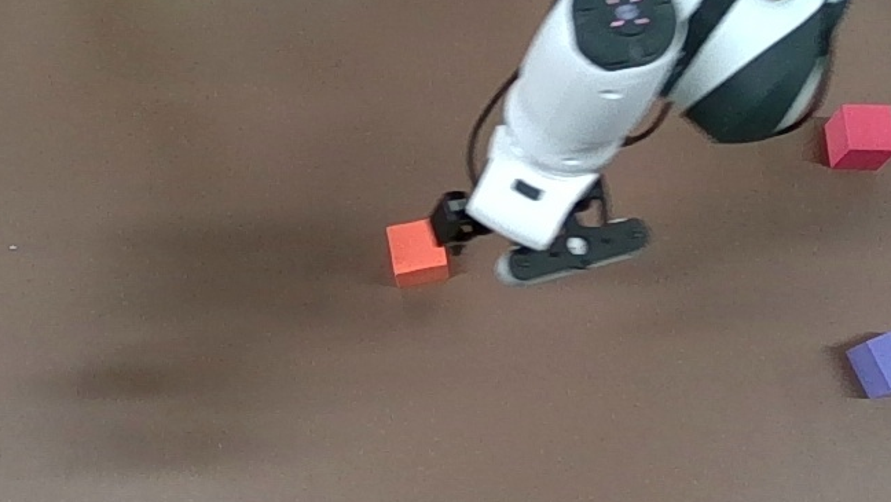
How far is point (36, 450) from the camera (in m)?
1.05
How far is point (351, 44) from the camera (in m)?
1.23
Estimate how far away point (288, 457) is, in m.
1.04
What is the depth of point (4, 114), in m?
1.20
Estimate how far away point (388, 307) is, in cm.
109.9
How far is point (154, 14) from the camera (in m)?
1.25
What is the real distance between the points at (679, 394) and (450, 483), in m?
0.28
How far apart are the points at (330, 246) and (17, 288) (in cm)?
39.1
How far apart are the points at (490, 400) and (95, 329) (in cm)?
48.3
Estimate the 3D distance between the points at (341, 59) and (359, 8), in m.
0.08
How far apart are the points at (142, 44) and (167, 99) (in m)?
0.09
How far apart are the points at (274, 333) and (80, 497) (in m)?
0.28
